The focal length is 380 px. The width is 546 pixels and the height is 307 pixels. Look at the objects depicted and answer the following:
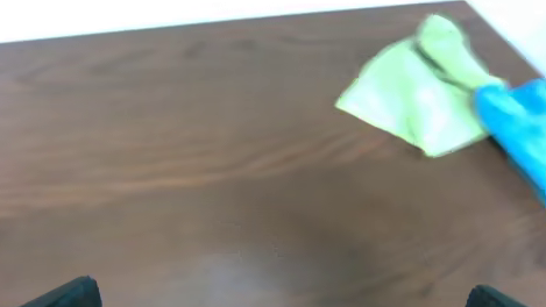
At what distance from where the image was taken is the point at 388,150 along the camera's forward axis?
482 millimetres

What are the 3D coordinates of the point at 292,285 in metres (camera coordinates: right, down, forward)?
(0.020, 0.131, 0.366)

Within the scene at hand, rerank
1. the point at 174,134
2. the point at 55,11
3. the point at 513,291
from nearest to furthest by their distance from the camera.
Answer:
the point at 513,291
the point at 174,134
the point at 55,11

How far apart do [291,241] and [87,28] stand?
1.679 feet

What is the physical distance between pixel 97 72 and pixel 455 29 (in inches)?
20.80

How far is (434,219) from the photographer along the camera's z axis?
1.369 feet

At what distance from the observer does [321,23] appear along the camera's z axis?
2.194ft

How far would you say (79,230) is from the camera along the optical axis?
15.80 inches

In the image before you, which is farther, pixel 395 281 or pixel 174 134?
pixel 174 134

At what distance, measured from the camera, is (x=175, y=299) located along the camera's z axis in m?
0.355

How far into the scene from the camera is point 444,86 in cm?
52.0

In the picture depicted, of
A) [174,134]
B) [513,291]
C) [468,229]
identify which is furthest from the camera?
[174,134]

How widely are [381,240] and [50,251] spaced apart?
0.345 metres

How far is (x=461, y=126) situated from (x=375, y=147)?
4.57 inches

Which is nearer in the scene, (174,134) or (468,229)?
(468,229)

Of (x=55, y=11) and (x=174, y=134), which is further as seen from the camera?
(x=55, y=11)

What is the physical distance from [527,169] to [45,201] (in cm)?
55.6

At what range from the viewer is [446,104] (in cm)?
50.0

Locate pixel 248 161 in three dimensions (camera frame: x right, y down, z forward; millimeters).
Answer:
(-30, 10, 467)

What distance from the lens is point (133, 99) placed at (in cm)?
53.5

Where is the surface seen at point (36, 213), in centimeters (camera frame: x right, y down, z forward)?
(-25.9, 6.6, 41.4)

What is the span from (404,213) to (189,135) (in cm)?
28.2

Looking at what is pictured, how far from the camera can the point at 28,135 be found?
0.488 meters
